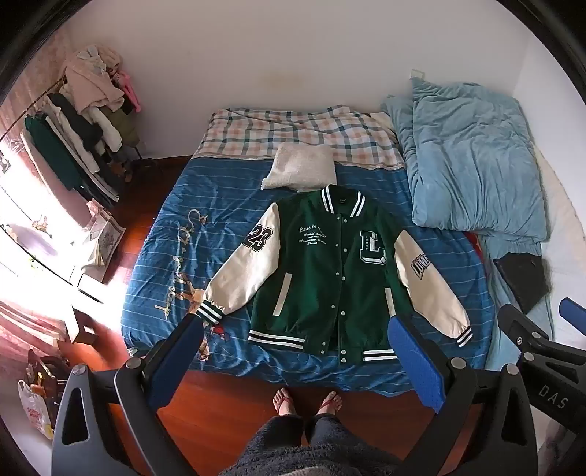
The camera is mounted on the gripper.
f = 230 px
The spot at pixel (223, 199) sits 1.130 m from the camera.
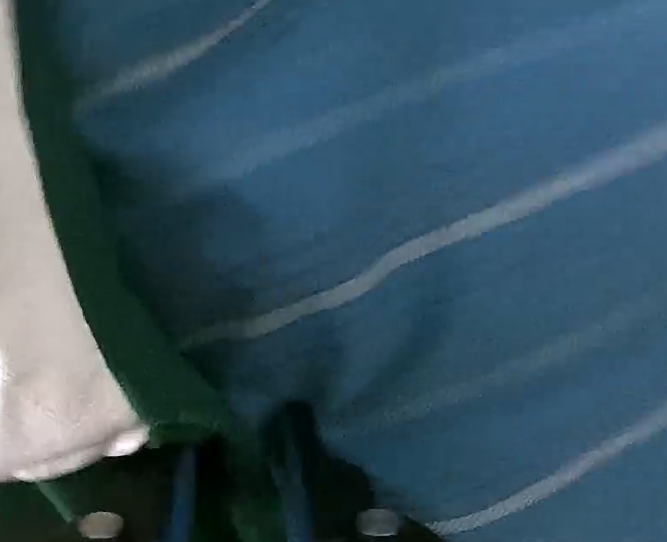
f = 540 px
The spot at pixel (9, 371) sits 0.082 m from the camera.
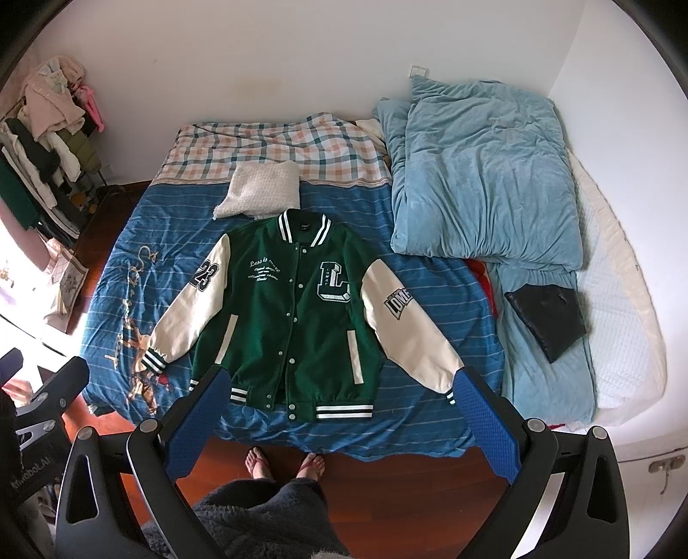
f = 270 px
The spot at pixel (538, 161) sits 0.876 m from the camera.
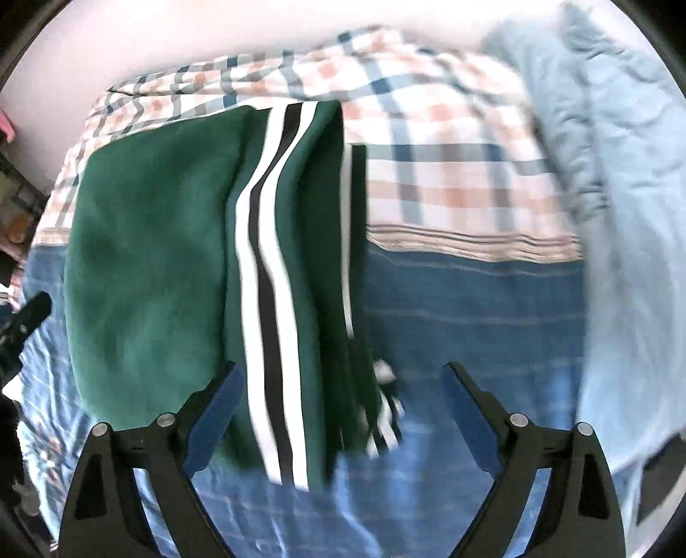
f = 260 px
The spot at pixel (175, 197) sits 0.178 m from the camera.
